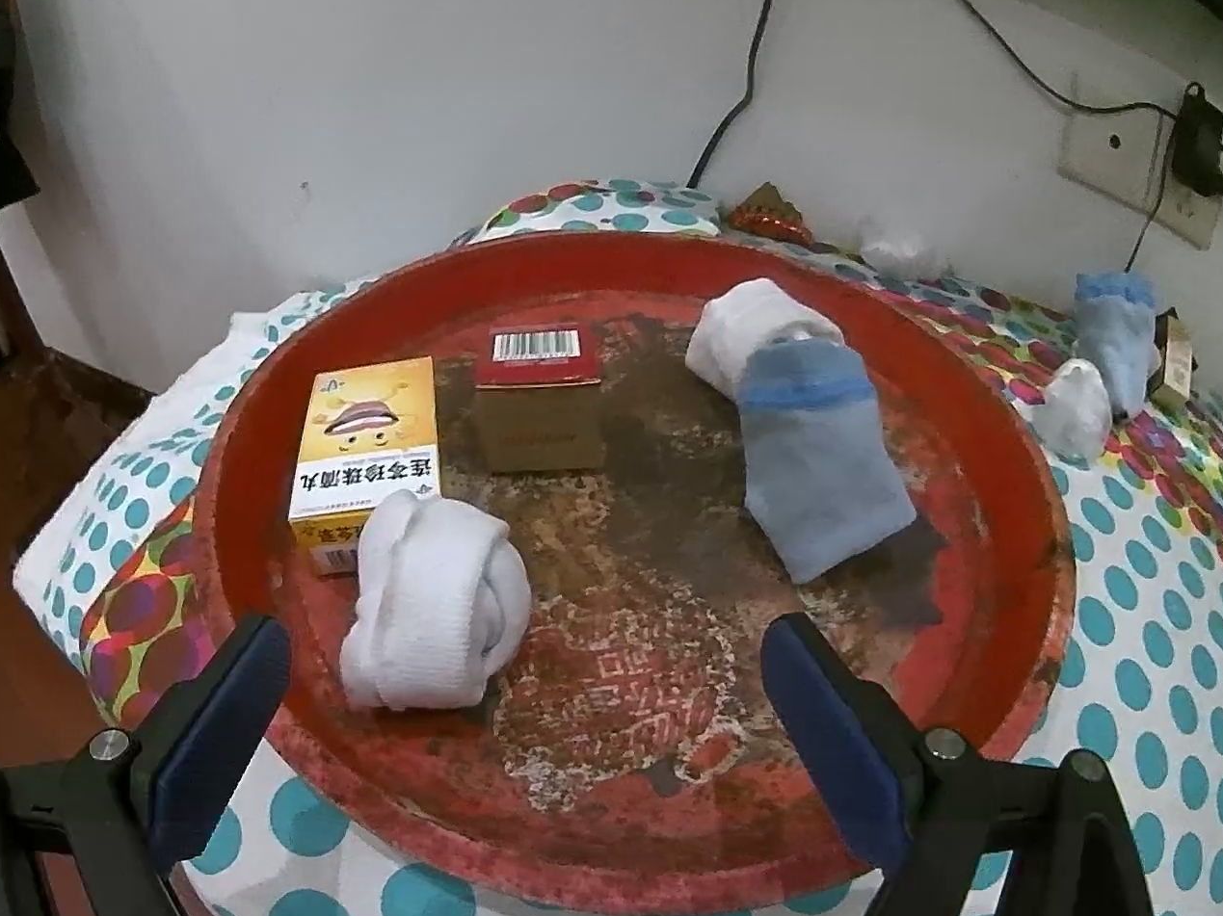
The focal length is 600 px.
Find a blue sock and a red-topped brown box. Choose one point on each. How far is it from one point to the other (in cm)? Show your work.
Blue sock: at (825, 485), depth ≈ 16.8 cm
Red-topped brown box: at (536, 377), depth ≈ 20.4 cm
Difference across the image ≈ 9.6 cm
Depth difference = 20.4 − 16.8 = 3.6 cm
Distance = √(difference across the image² + depth difference²) = √(9.6² + 3.6²) = 10.3 cm
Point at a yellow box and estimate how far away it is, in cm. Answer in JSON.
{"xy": [370, 425], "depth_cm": 21.1}
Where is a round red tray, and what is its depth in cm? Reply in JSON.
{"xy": [626, 772], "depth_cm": 14.2}
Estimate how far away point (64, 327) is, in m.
1.344
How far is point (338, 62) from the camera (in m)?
0.491
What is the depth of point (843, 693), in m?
0.078
